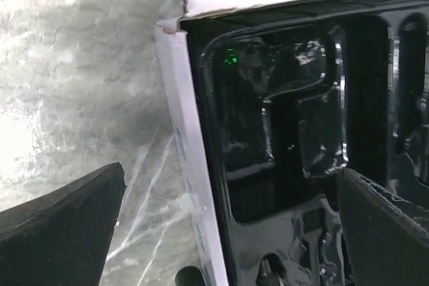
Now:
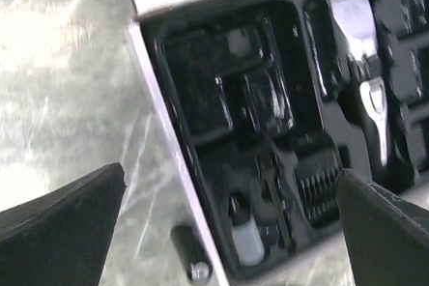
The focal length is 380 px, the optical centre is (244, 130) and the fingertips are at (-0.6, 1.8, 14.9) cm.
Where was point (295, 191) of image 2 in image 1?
[340, 256]
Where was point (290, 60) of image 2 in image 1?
[360, 89]
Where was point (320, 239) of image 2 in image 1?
out of view
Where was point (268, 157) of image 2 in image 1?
[316, 214]
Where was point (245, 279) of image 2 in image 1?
out of view
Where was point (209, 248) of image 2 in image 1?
out of view
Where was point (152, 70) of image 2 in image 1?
[191, 84]
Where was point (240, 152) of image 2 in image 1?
[279, 200]
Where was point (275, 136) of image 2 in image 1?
[323, 179]
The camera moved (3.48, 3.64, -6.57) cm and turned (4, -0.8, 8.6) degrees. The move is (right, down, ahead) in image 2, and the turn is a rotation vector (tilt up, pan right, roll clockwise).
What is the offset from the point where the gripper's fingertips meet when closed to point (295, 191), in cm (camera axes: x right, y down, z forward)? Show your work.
In image 1: (340, 256)
Lens distortion: small
With the camera's turn undone = (340, 256) rotated by (-4, 0.8, -8.6) degrees = (368, 270)
Parallax in y = 270 − 191 = 79 px
Pixels from centre = 270 − 130 = 140 px
Depth = (focal length × move down − pixels from centre × move ahead) ÷ parallax = (380 × 3.64 − 140 × (-6.57)) ÷ 79 = (1383.2 − (-919.8)) ÷ 79 = 2303 ÷ 79 = 29.2 cm
Right of the camera = (x − centre x) × depth ÷ focal length = (295 − 244) × 29.2 ÷ 380 = 3.9 cm
Down from the camera = (y − centre y) × depth ÷ focal length = (191 − 130) × 29.2 ÷ 380 = 4.7 cm
From the fingertips = (right, down, depth) − fingertips = (3.9, 4.7, 29.2) − (-0.6, 1.8, 14.9) = (4.5, 2.9, 14.3) cm
Is that point where the fingertips would close? no
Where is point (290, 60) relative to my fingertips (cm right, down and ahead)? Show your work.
In image 1: (360, 89)
Lens distortion: small
With the camera's turn undone = (360, 89) rotated by (-4, 0.8, -8.6) degrees = (360, 98)
Parallax in x = 360 − 290 = 70 px
Pixels from centre = 360 − 244 = 116 px
Depth = (focal length × move right − pixels from centre × move ahead) ÷ parallax = (380 × 3.48 − 116 × (-6.57)) ÷ 70 = (1322.4 − (-762.12)) ÷ 70 = 2084.52 ÷ 70 = 29.8 cm
Right of the camera = (x − centre x) × depth ÷ focal length = (290 − 244) × 29.8 ÷ 380 = 3.6 cm
Down from the camera = (y − centre y) × depth ÷ focal length = (60 − 130) × 29.8 ÷ 380 = -5.5 cm
From the fingertips = (right, down, depth) − fingertips = (3.6, -5.5, 29.8) − (-0.6, 1.8, 14.9) = (4.2, -7.3, 14.9) cm
Is that point where the fingertips would close? no
